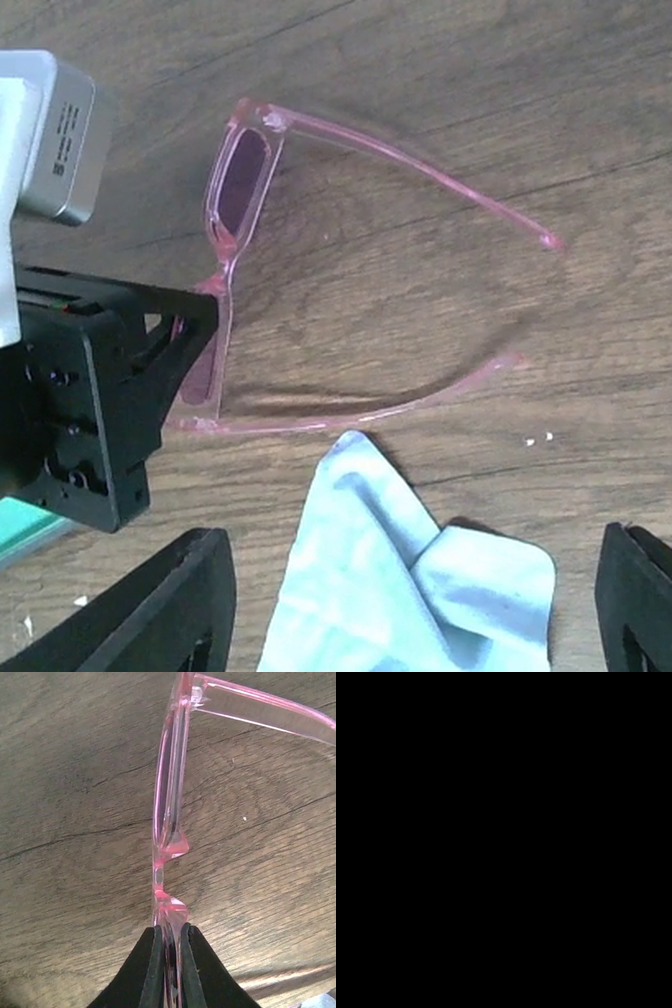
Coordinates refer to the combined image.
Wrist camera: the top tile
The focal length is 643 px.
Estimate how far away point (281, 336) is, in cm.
29.7
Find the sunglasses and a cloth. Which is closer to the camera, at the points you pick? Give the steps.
Sunglasses: at (237, 202), depth: about 31.1 cm
Cloth: at (391, 598), depth: about 26.3 cm
Compare the depths: 26.3 < 31.1
Closer to the camera: cloth
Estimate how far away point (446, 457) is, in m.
0.264
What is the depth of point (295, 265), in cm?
30.0
